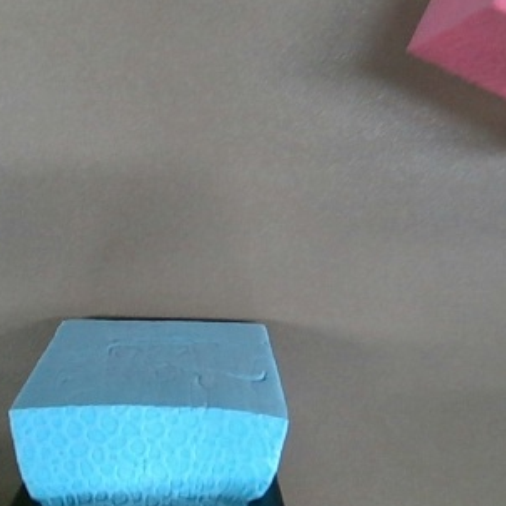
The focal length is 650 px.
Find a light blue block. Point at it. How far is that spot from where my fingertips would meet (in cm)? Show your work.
Where the fingertips would meet: pixel (150, 501), depth: about 16.4 cm
Light blue block: pixel (149, 426), depth: about 13.5 cm
Ahead = object depth - fingertip depth = 13.5 - 16.4 = -2.9 cm
Right of the fingertips: about 0.2 cm
Down from the fingertips: about -2.6 cm
Distance = sqrt(ahead^2 + right^2 + down^2) = sqrt((-2.9)^2 + 0.2^2 + (-2.6)^2) = 3.9 cm
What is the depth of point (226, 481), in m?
0.14
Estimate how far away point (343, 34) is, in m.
0.18
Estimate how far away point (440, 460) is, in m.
0.20
